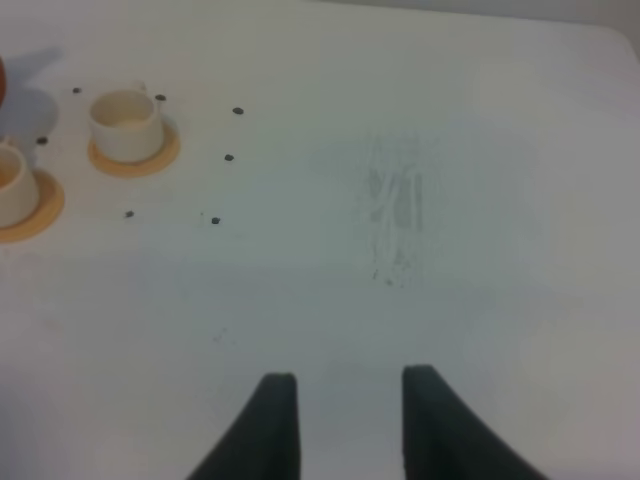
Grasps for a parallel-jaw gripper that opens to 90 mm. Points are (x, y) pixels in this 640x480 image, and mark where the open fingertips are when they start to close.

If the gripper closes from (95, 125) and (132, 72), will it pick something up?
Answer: No

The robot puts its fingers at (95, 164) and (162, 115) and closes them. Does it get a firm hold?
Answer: Yes

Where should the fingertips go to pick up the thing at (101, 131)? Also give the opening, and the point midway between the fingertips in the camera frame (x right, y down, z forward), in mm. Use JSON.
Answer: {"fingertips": [[80, 147], [178, 129]], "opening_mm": 74, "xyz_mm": [-146, -82, 470]}

